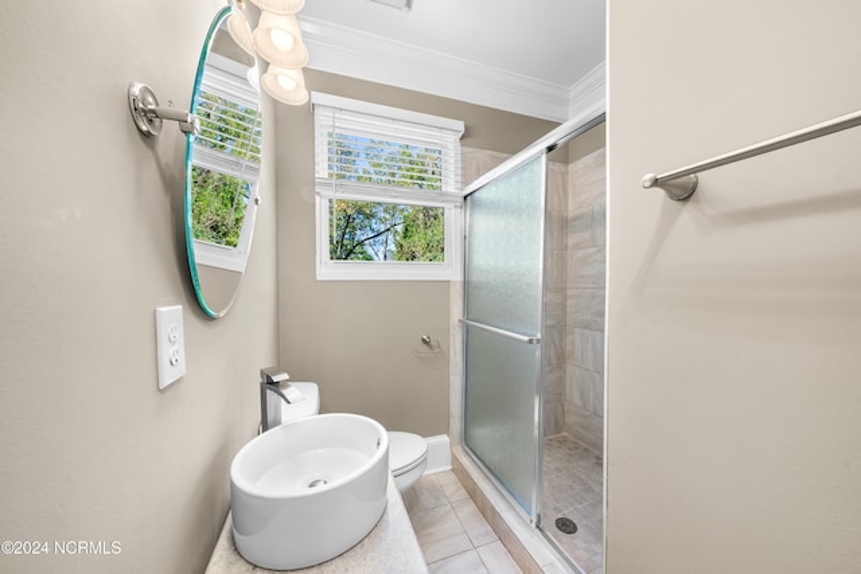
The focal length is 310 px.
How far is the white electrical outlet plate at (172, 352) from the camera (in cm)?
52.1
